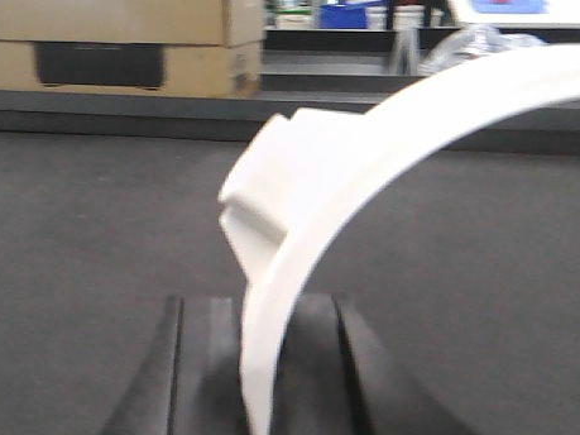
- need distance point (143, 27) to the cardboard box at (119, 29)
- 43 millimeters
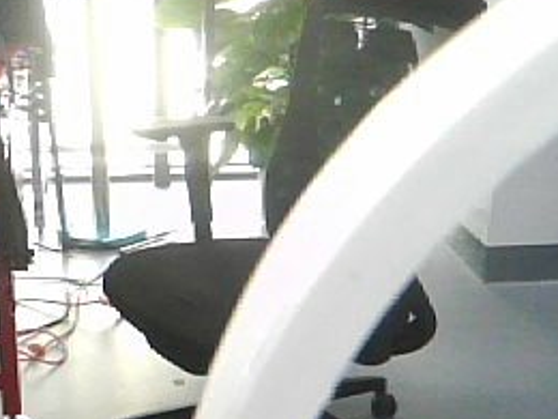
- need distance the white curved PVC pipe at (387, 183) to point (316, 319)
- 12 millimeters
